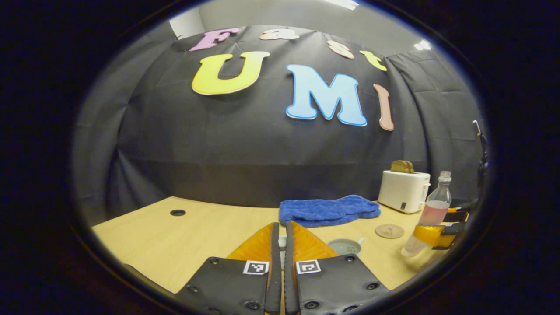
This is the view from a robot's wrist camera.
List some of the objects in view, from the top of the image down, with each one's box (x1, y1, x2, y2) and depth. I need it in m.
yellow letter U: [192, 51, 270, 95], 0.447 m
blue letter M: [286, 64, 367, 126], 0.519 m
blue towel: [279, 195, 381, 228], 0.404 m

